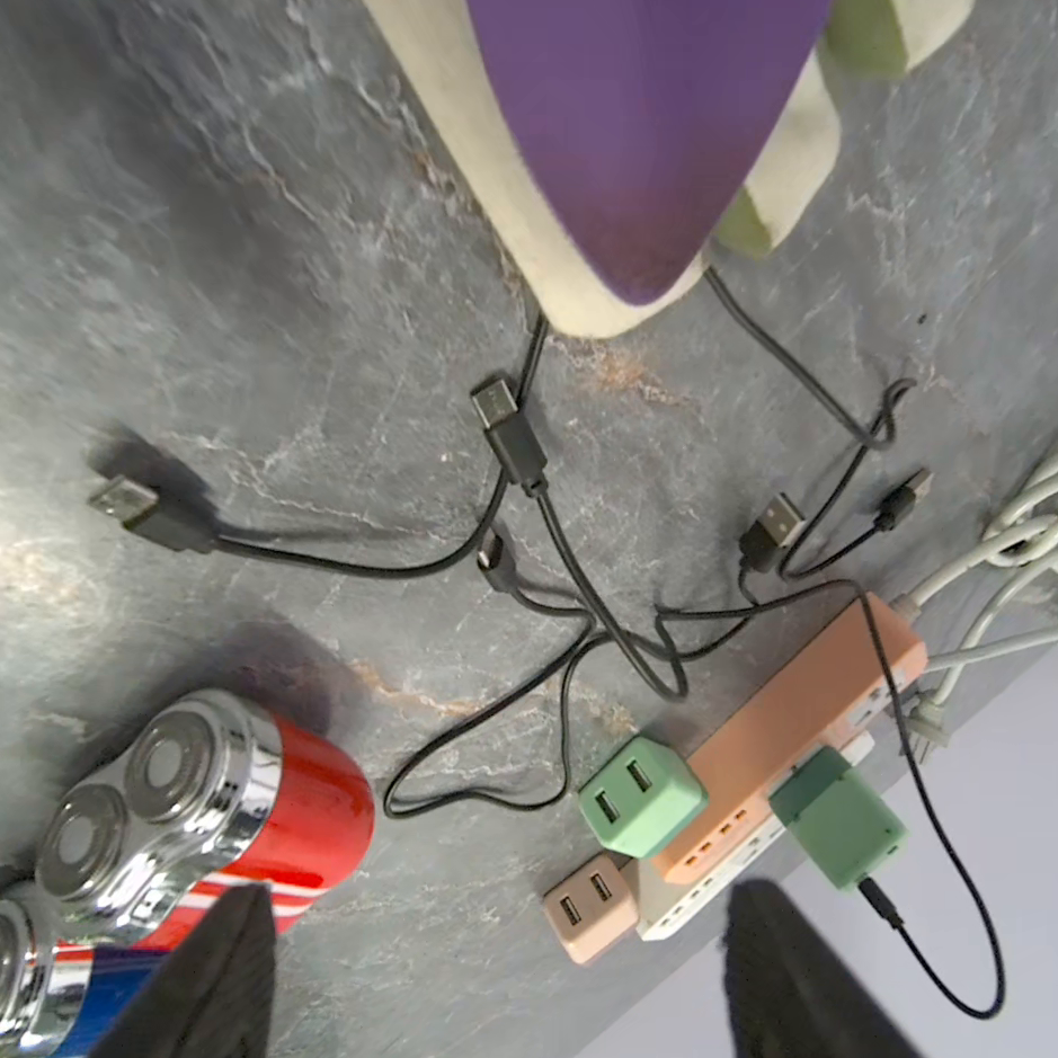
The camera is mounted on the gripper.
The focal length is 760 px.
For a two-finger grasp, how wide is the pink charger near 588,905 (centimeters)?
Best guess: 4.3 cm.
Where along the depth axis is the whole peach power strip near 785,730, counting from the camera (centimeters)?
About 35.3 cm.
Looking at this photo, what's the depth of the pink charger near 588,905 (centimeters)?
37.0 cm or so.
